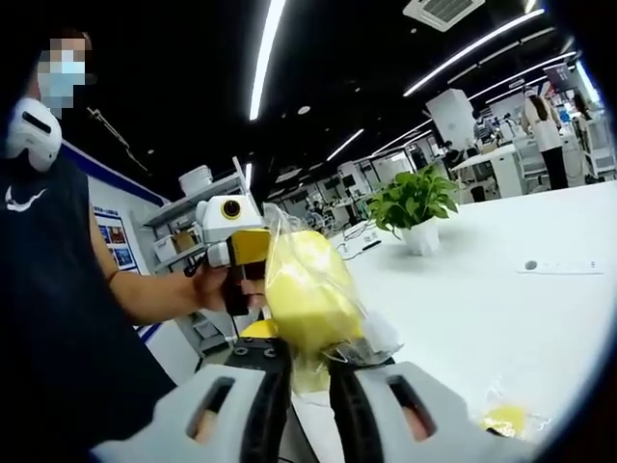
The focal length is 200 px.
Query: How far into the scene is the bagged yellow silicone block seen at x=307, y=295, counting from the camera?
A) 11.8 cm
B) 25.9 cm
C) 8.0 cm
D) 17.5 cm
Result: C)
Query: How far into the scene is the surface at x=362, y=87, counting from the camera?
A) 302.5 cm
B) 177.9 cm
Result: A)
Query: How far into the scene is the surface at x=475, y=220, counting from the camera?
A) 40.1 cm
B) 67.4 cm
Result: B)
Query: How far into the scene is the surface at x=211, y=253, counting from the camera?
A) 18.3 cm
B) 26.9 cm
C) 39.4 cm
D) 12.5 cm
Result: A)
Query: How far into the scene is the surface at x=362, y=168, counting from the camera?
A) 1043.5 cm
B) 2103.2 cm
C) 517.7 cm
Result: C)
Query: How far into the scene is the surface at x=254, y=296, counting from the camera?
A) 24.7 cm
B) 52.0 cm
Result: A)
